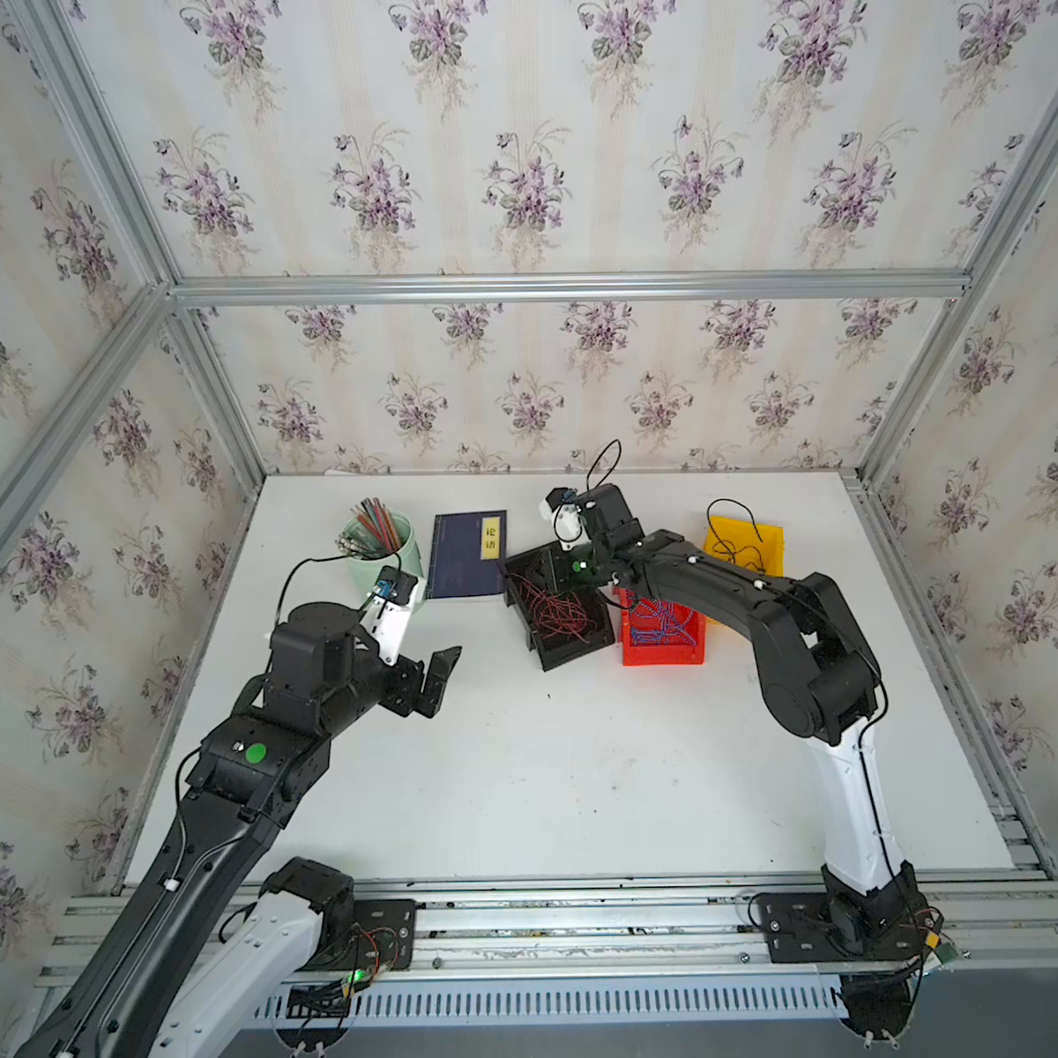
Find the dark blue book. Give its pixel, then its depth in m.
(469, 552), 1.095 m
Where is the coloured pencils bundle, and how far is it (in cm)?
(373, 531), 97.7 cm
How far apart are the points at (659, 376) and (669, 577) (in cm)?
53.3
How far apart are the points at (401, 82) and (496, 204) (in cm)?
18.2
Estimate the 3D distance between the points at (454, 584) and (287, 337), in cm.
49.0
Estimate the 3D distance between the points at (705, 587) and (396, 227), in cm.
68.1
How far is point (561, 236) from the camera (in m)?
0.94
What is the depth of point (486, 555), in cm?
109.3
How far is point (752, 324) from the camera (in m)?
1.06
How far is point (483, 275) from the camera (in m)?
0.98
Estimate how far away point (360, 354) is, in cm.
109.3
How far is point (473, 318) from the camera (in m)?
1.04
